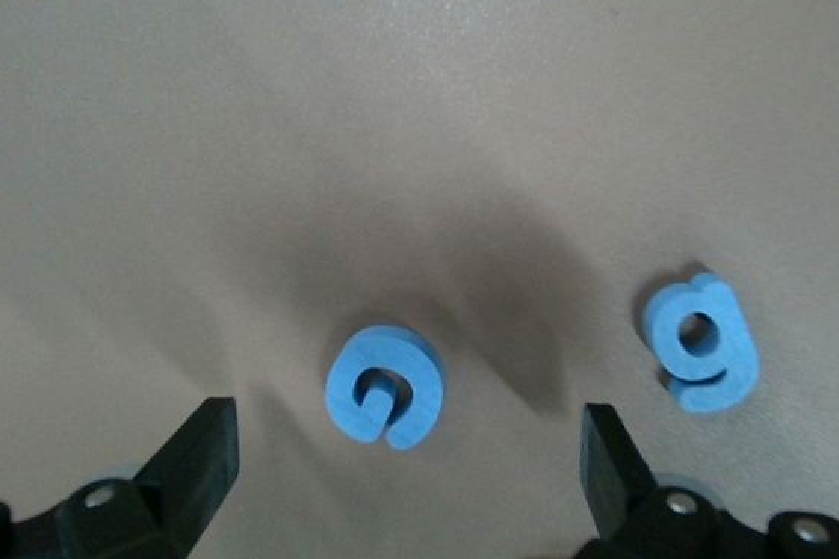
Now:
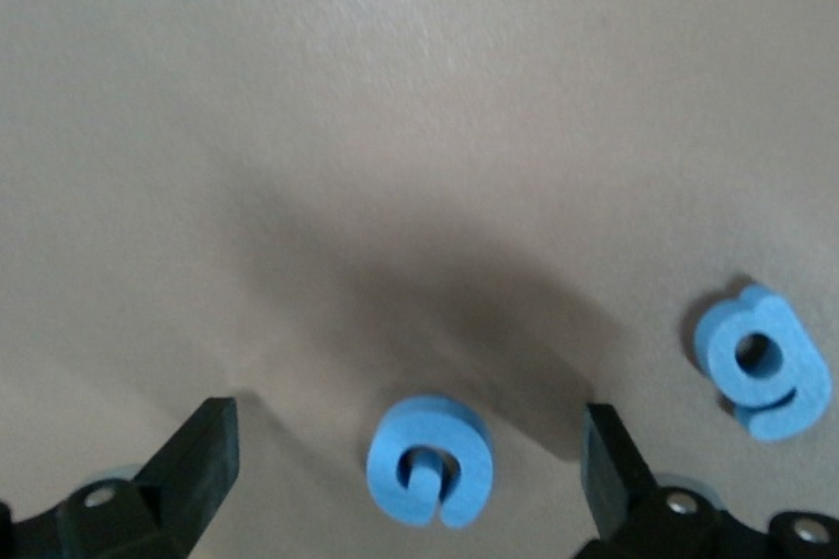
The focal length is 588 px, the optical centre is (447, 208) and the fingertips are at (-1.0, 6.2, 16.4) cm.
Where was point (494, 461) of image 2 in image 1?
[445, 392]
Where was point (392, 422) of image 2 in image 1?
[355, 344]
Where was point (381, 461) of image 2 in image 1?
[341, 379]
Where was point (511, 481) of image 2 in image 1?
[458, 414]
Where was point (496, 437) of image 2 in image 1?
[450, 372]
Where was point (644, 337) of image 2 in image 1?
[599, 305]
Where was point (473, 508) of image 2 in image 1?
[418, 433]
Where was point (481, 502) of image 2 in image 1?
[426, 428]
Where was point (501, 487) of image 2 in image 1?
[447, 418]
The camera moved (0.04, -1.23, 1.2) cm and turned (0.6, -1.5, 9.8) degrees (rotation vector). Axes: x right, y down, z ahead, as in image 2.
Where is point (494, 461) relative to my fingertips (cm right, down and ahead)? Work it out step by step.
In image 1: (445, 392)
Lens distortion: small
Without the rotation = (445, 392) rotated by (-0.6, 1.5, -9.8) degrees = (492, 395)
Shift in y = 395 - 461 = -66 px
Pixels from centre = 395 - 208 = 187 px
Depth = (focal length * move down - pixels from centre * move ahead) / shift = (588 * (-1.23) - 187 * 1.2) / (-66) = (-723.24 - 224.4) / (-66) = -947.64 / (-66) = 14.4 cm
Right of the camera = (x - centre x) * depth / focal length = (494 - 447) * 14.4 / 588 = 1.2 cm
Down from the camera = (y - centre y) * depth / focal length = (461 - 208) * 14.4 / 588 = 6.2 cm
Offset = (right, down, depth) - fingertips = (1.2, 6.2, 14.4) - (-1.0, 6.2, 16.4) = (2.2, 0.0, -2.0) cm
Between the fingers? maybe
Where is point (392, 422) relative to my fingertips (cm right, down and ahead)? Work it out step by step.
In image 1: (355, 344)
Lens distortion: small
Without the rotation = (355, 344) rotated by (-0.6, 1.5, -9.8) degrees = (395, 362)
Shift in y = 362 - 422 = -60 px
Pixels from centre = 362 - 208 = 154 px
Depth = (focal length * move down - pixels from centre * move ahead) / shift = (588 * (-1.23) - 154 * 1.2) / (-60) = (-723.24 - 184.8) / (-60) = -908.04 / (-60) = 15.1 cm
Right of the camera = (x - centre x) * depth / focal length = (392 - 447) * 15.1 / 588 = -1.4 cm
Down from the camera = (y - centre y) * depth / focal length = (422 - 208) * 15.1 / 588 = 5.5 cm
Offset = (right, down, depth) - fingertips = (-1.4, 5.5, 15.1) - (-1.0, 6.2, 16.4) = (-0.4, -0.7, -1.3) cm
Between the fingers? yes
